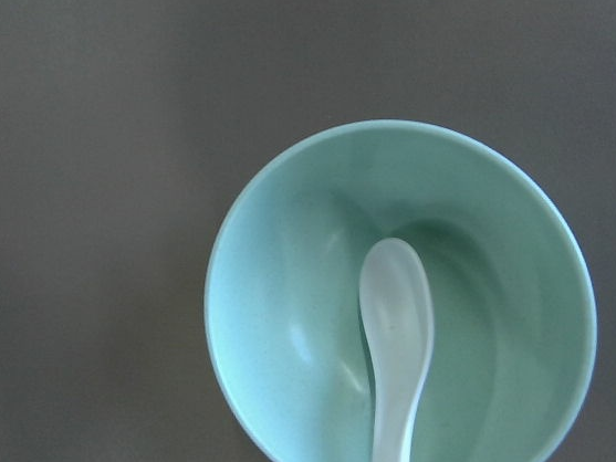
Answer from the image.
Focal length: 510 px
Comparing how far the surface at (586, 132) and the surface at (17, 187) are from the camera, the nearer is the surface at (586, 132).
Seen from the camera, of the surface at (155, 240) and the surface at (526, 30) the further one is the surface at (155, 240).
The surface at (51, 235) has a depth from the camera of 296mm.
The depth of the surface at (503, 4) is 211mm.
